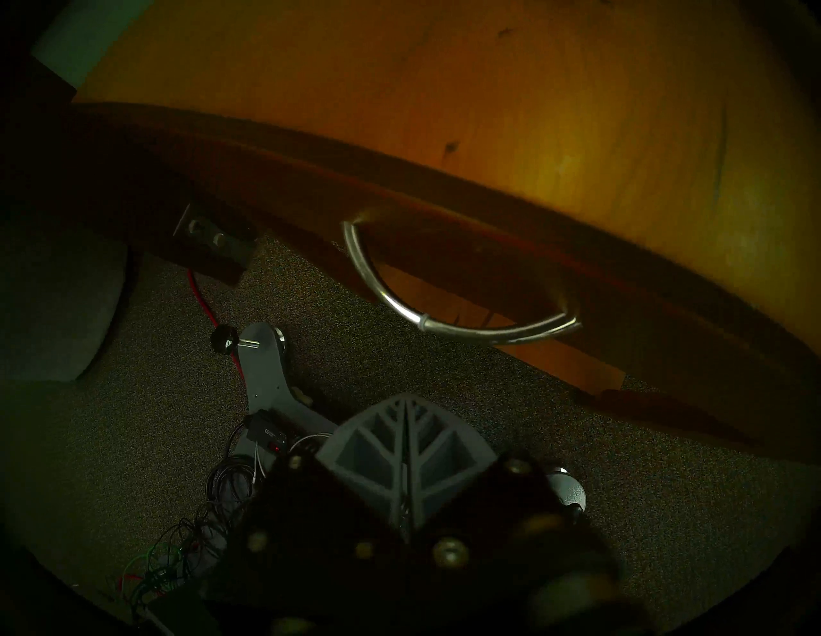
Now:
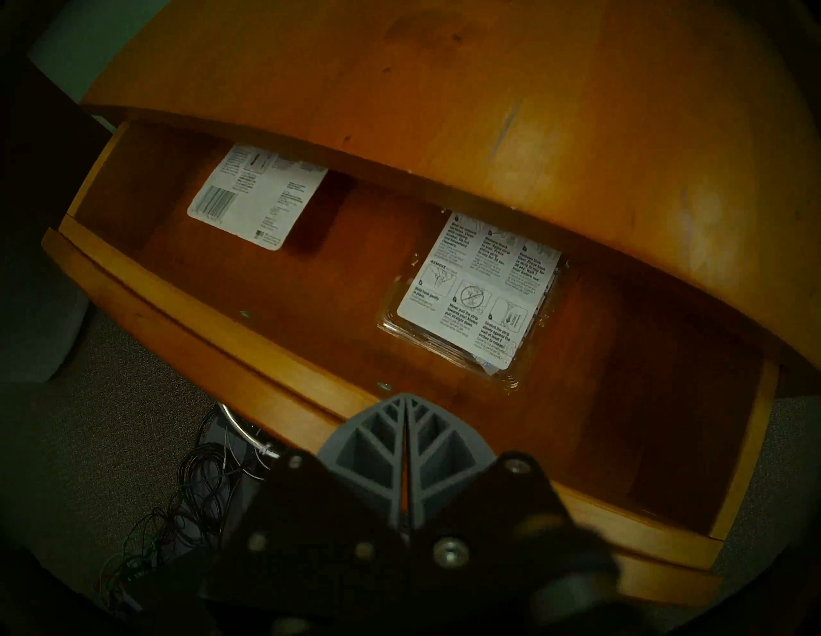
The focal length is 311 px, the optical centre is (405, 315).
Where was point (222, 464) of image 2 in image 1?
[252, 478]
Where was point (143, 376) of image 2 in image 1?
[173, 379]
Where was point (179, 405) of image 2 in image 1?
[209, 411]
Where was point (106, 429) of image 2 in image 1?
[134, 431]
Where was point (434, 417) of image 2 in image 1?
on the gripper
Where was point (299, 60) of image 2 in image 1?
[352, 19]
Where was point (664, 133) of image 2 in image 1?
out of view
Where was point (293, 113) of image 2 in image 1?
[346, 101]
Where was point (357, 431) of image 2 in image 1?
on the gripper
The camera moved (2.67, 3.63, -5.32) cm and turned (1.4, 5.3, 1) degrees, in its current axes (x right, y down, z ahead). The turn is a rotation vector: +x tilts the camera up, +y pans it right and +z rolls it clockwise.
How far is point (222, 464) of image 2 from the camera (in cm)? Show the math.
In image 1: (252, 478)
Lens distortion: too large to triangulate
Depth by eye ≈ 59.5 cm
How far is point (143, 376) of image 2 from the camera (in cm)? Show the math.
In image 1: (173, 379)
Lens distortion: too large to triangulate
Depth by eye ≈ 78.9 cm
